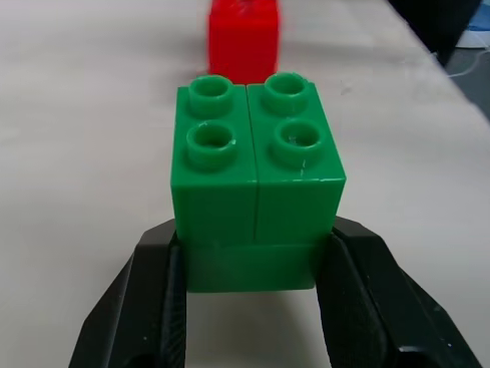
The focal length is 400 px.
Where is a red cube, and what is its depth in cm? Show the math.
Location: (242, 32)
Edge pixels: (207, 36), (280, 36)
Apparent span = 280 − 207 = 73 px
Real span ≈ 2.9 cm
Depth = focal length × real span ÷ apparent span = 400 × 2.9 ÷ 73 = 15.9 cm
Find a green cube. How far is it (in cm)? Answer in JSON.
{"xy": [258, 181], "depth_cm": 7.4}
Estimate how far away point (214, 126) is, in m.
0.08
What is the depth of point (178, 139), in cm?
8.4
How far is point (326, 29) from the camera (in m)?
0.23
